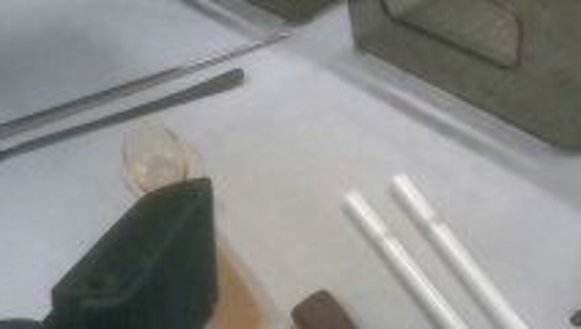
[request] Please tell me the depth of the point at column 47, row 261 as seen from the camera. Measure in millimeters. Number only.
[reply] 264
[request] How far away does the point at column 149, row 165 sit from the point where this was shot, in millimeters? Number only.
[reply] 300
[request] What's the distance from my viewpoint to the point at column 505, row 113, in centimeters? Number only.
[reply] 27.0
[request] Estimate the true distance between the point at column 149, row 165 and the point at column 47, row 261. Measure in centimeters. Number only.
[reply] 6.4
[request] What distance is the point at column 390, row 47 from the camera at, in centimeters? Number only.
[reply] 31.6
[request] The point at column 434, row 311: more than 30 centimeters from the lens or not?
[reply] No.
